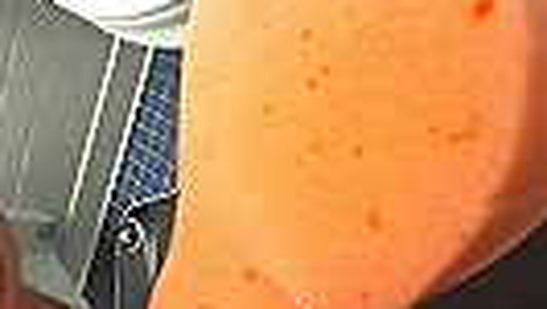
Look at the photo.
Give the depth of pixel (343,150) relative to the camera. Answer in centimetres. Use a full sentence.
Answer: The range from the camera to pixel (343,150) is 7.0 centimetres.
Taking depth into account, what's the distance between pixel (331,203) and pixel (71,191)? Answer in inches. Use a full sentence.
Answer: Measured point to point, pixel (331,203) and pixel (71,191) are 45.6 inches apart.
